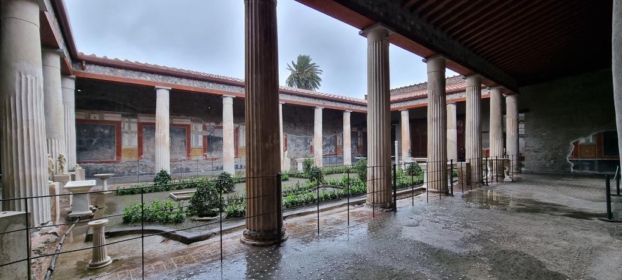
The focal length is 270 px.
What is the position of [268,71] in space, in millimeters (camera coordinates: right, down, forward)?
(-577, -916, 3629)

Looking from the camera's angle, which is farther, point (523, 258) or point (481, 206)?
point (481, 206)

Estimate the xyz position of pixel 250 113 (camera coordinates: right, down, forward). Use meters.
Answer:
(-0.80, -0.35, 3.59)

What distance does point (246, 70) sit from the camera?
12.0ft

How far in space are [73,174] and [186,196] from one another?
10.6ft

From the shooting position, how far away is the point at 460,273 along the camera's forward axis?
274cm

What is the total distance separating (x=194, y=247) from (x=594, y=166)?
54.4 ft

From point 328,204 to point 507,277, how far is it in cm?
456

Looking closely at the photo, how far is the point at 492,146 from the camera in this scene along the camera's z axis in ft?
35.1

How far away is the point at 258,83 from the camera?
3.58 meters

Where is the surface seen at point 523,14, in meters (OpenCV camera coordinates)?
(4.78, -2.82, 6.07)

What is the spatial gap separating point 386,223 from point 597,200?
5838mm

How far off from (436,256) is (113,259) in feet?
14.6

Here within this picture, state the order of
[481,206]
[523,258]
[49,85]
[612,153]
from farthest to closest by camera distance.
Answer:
[612,153]
[49,85]
[481,206]
[523,258]

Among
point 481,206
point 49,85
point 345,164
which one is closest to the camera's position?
point 481,206

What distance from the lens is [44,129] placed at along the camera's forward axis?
16.5 feet

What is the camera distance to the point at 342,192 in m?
7.98

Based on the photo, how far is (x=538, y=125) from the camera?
1355cm

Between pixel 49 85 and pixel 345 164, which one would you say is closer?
pixel 49 85

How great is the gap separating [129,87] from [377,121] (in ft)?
45.3

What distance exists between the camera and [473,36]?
707 cm

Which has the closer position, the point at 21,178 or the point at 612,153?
the point at 21,178

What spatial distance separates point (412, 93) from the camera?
723 inches
